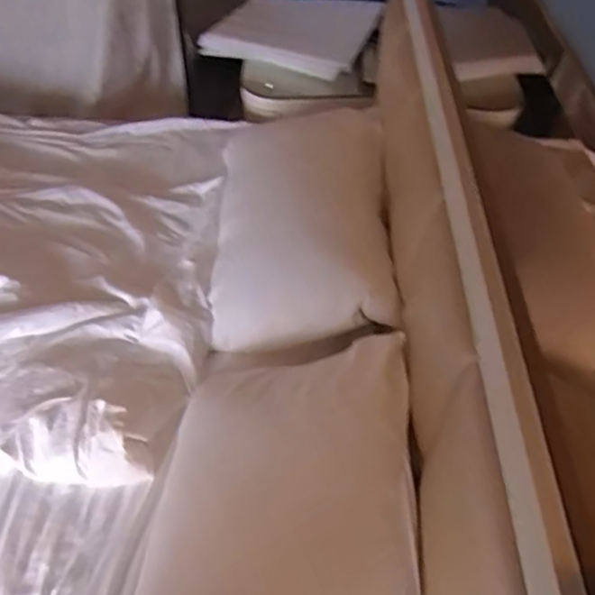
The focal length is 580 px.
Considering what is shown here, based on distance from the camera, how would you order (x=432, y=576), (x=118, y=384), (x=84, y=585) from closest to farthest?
(x=432, y=576) < (x=84, y=585) < (x=118, y=384)

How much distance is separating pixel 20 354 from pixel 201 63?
1.16 m

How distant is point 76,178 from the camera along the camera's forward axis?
149.1 cm

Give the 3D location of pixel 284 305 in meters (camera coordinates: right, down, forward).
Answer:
(-0.024, 0.014, 1.087)

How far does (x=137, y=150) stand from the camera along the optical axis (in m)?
1.58

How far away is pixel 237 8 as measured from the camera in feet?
6.04

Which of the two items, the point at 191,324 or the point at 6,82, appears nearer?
the point at 191,324

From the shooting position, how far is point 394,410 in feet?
2.90

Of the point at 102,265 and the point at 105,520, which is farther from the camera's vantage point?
the point at 102,265

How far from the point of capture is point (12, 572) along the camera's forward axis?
87.1cm

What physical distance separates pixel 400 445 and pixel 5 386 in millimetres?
678

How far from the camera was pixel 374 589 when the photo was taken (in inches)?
30.04

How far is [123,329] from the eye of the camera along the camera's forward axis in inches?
43.67

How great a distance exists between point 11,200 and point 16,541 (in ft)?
2.52

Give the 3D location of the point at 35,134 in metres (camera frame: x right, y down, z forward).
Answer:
(-0.697, -0.433, 1.548)

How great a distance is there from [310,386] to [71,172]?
0.96 meters

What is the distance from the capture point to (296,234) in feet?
3.82

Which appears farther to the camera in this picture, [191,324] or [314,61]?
[314,61]

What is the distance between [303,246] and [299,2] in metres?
0.98

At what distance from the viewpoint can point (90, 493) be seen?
0.95 m

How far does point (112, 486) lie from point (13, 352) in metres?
0.32

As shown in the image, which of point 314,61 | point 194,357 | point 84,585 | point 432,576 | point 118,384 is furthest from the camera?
point 314,61

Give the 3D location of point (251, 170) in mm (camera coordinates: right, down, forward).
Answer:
(-102, -278, 1276)
